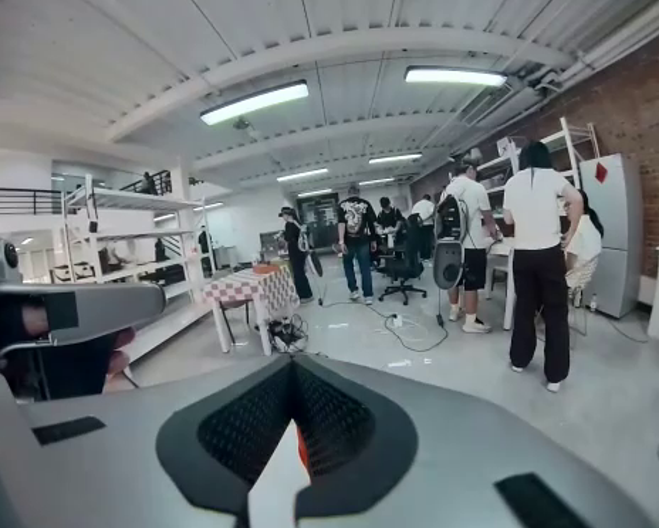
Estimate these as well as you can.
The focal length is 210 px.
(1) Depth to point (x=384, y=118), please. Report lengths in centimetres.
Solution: 301.6
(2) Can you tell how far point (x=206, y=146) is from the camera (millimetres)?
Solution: 2796
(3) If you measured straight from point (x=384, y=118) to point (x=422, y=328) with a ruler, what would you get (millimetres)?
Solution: 3123
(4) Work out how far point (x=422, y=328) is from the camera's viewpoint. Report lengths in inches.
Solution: 80.2
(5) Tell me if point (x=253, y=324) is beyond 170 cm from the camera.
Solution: yes
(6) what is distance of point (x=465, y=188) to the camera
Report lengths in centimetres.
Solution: 164.5
